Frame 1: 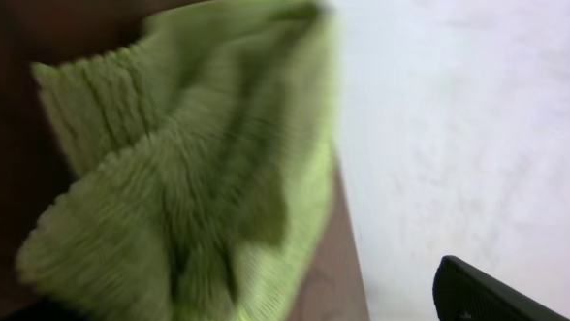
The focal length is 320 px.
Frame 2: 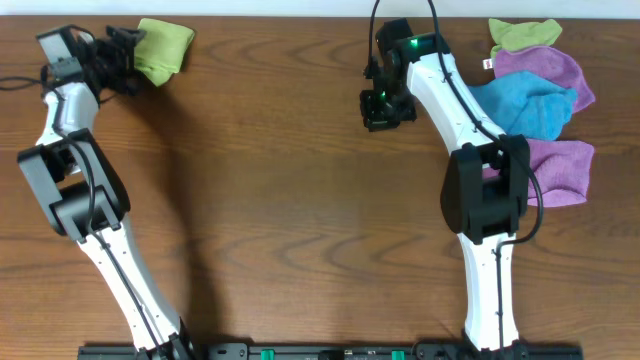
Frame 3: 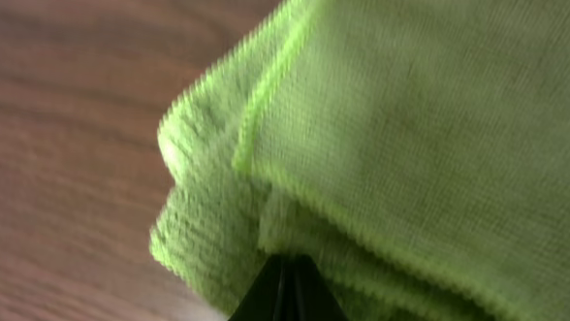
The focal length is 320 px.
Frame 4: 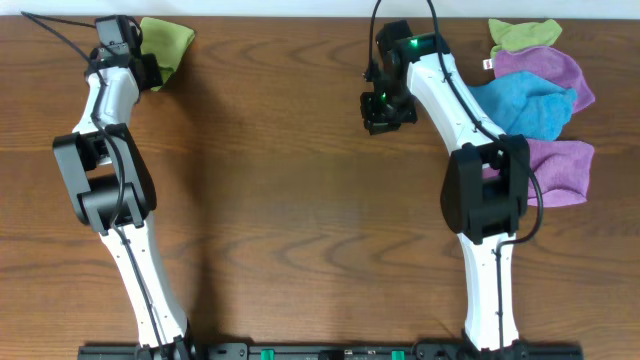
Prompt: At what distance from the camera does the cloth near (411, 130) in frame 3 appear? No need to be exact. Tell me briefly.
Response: That's 10cm.

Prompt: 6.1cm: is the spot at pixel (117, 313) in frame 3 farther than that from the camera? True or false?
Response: True.

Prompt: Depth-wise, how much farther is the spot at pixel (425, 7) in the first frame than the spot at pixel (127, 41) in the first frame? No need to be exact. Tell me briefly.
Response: It's 8cm deeper.

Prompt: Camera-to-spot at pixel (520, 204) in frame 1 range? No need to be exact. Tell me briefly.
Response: Somewhere near 28cm.

